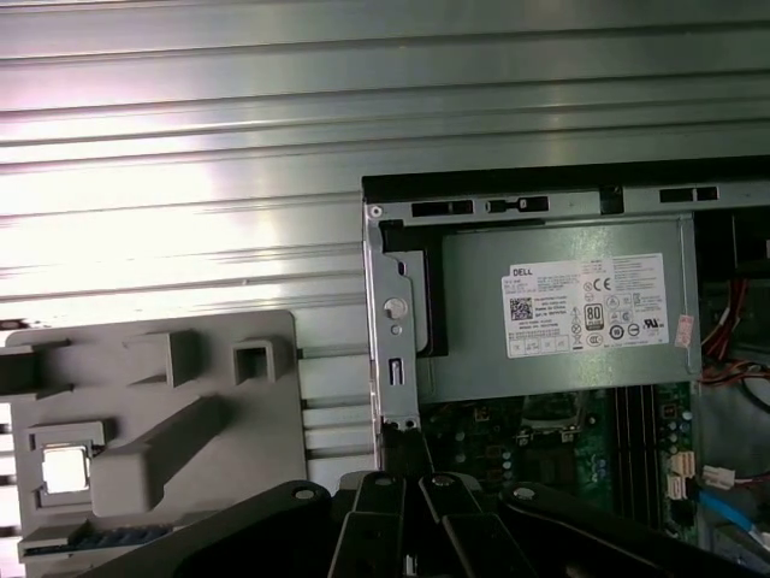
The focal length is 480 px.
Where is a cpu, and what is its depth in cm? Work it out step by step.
Pixel: (66, 470)
Endpoints: (65, 446), (65, 493)
Size in the image = 493 - 446 = 47 px
Actual size: about 3.5 cm
Depth = focal length * actual size / size in the image = 480 * 3.5 / 47 = 35.7 cm
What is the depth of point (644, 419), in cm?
36.2
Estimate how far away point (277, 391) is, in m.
0.367
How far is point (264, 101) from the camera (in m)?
0.368
